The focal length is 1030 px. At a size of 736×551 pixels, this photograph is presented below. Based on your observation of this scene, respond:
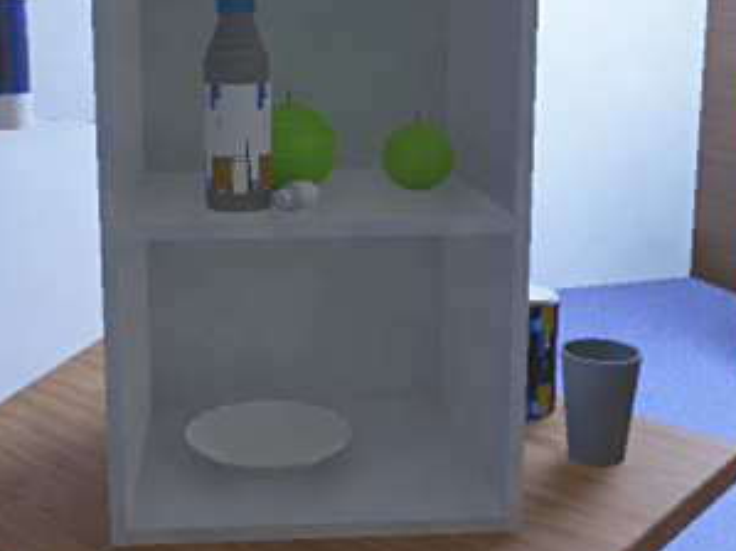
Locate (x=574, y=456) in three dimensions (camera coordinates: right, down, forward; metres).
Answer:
(0.183, 0.160, 0.949)

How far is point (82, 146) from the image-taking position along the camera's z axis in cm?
117.7

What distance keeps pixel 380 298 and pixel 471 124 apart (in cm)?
21.7

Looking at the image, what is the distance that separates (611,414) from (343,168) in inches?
12.87

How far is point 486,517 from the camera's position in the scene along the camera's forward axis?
817 mm

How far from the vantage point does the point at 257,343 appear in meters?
1.015

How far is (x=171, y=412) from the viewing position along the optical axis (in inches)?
39.62

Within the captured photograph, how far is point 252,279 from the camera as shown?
998mm

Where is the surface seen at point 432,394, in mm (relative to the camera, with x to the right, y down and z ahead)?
(63, 119, 1052)

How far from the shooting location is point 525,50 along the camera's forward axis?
2.395 ft

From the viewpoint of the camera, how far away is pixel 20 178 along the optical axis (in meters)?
1.054

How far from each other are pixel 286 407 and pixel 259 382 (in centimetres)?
6.4

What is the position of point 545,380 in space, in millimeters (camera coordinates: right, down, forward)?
(171, 100, 1026)

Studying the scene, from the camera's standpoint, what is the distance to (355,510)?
0.822 meters

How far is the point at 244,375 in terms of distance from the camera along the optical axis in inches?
40.20
